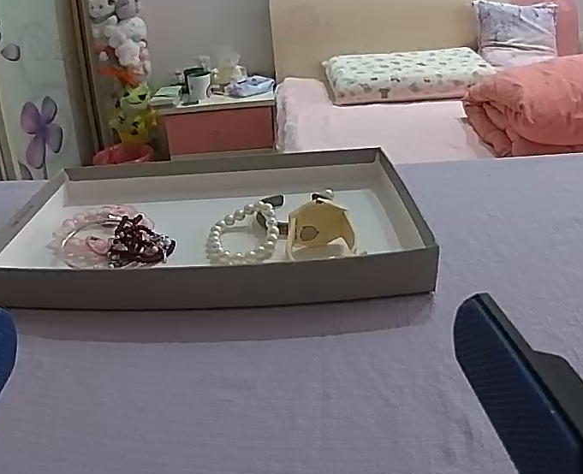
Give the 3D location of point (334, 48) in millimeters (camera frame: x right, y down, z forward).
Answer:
(200, -828, 2235)

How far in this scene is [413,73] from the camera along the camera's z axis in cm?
193.4

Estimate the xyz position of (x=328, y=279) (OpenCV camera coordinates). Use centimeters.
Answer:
(2.4, 2.7, 33.8)

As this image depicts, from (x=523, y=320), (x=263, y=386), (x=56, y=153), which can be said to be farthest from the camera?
(x=56, y=153)

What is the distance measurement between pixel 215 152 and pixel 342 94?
59.0cm

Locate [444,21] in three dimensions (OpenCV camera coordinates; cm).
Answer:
(71.5, -94.5, 218.3)

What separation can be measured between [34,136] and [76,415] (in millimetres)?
1821

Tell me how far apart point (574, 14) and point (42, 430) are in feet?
8.760

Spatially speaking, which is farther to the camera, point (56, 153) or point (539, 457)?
point (56, 153)

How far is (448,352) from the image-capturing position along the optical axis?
296 millimetres

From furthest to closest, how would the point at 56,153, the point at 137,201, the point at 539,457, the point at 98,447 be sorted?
the point at 56,153 → the point at 137,201 → the point at 98,447 → the point at 539,457

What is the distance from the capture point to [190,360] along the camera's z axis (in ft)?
1.001

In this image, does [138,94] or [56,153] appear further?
[138,94]

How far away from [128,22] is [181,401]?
2.140 meters

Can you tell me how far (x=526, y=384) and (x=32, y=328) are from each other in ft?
1.085

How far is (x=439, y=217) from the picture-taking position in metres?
0.448

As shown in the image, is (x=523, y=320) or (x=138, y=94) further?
(x=138, y=94)

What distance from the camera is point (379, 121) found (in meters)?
1.717

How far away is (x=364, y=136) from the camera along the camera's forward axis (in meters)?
1.597

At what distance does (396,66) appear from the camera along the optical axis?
6.633ft

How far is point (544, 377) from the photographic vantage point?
81 mm

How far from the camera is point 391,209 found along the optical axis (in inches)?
18.03

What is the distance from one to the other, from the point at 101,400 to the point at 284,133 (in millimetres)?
1523
